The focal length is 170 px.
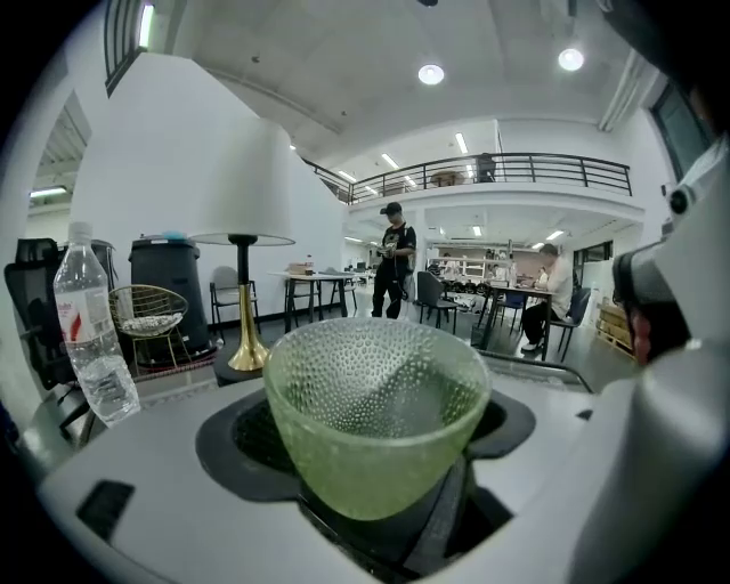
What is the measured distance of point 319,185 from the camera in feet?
8.746

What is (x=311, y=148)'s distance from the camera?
5.640 m

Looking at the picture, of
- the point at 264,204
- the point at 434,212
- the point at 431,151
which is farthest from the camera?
the point at 431,151

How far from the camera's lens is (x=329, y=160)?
568.0 centimetres

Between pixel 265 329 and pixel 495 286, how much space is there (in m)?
2.613

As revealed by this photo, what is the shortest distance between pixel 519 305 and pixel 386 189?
4944 mm

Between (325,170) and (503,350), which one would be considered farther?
(325,170)

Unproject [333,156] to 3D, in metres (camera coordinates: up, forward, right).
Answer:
(5.129, 5.500, -1.337)

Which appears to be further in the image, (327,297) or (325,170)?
(325,170)

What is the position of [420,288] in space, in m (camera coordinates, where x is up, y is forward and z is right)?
(0.047, 2.135, 0.653)

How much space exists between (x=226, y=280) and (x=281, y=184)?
2.185m

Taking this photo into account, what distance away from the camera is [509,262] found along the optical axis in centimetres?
290.9

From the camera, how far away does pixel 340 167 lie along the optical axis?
6.543m

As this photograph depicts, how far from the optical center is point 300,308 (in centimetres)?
275.1

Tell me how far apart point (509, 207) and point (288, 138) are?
4.312 m

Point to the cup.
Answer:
[376,405]

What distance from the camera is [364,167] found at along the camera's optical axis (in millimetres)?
6561

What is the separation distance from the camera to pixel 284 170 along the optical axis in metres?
0.201
